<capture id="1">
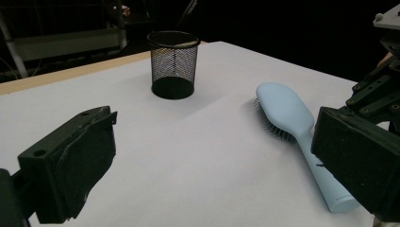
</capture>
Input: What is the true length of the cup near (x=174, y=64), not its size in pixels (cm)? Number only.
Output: 12.5
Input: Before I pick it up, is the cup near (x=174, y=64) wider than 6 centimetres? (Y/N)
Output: Y
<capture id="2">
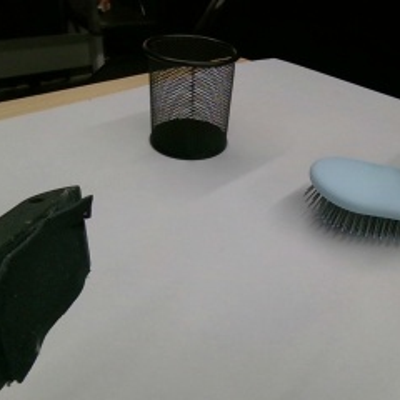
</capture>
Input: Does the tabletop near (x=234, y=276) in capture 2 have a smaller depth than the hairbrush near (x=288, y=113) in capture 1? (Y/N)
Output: Y
